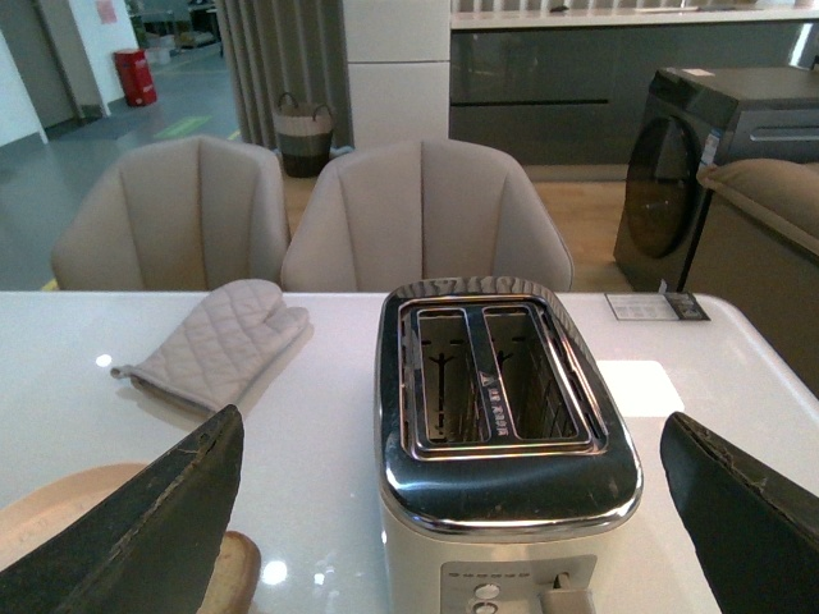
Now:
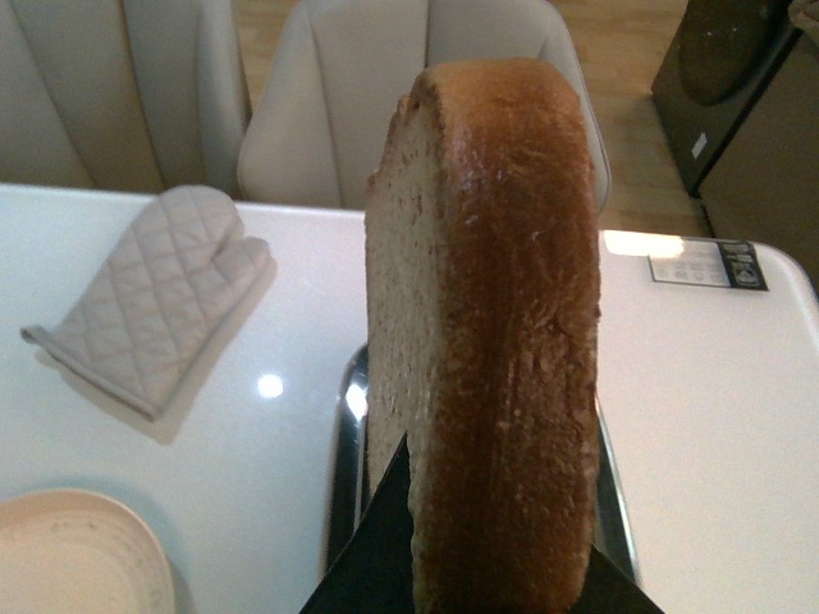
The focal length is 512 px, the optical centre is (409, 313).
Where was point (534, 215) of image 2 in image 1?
moved
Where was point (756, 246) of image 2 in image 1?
[695, 294]
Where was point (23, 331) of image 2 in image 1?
[113, 370]
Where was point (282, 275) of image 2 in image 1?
[318, 334]
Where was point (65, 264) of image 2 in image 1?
[144, 335]
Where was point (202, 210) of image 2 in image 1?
[256, 291]
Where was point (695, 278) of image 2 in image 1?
[650, 316]
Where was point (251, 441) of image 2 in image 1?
[297, 436]
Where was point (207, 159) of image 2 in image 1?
[253, 277]
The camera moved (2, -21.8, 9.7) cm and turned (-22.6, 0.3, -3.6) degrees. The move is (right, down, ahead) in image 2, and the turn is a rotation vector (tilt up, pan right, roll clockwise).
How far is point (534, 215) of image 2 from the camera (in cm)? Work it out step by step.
Match in image 1: it moved, so can't triangulate
Depth by eye ≈ 6.0 cm
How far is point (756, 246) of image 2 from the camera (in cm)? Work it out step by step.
Match in image 1: (695, 294)
Lens distortion: small
With the camera's turn undone = (695, 294) rotated by (22.6, -0.3, 3.6) degrees = (725, 99)
Parallax in y = 99 - 246 = -147 px
Pixels from centre = 99 - 313 = -214 px
Depth = (focal length * move down - pixels from centre * move ahead) / parallax = (512 * (-21.8) - (-214) * 9.7) / (-147) = (-11161.6 - (-2075.8)) / (-147) = -9085.8 / (-147) = 61.8 cm
